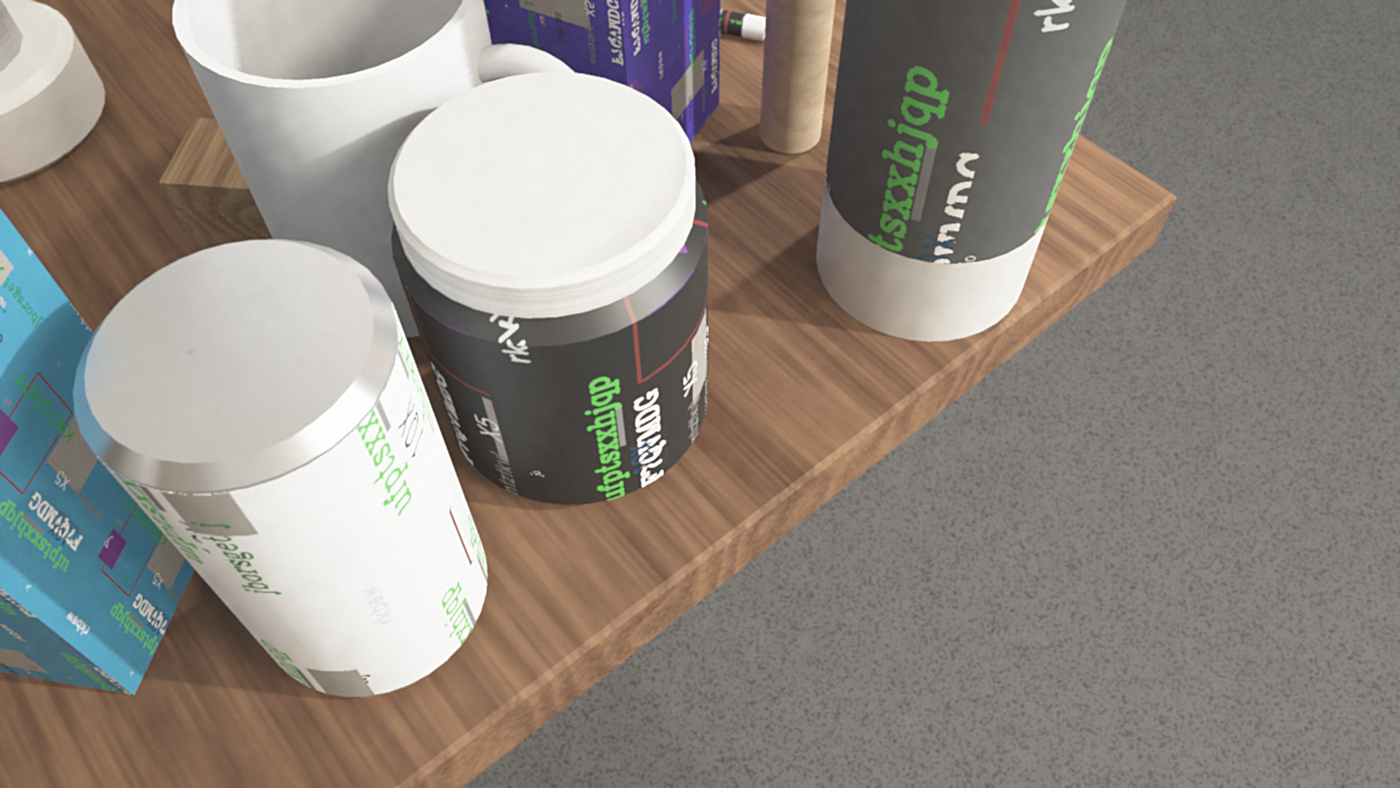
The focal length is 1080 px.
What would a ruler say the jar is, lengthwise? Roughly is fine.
0.13 m.

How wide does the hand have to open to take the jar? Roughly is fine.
0.08 m.

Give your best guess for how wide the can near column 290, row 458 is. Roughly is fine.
0.07 m.

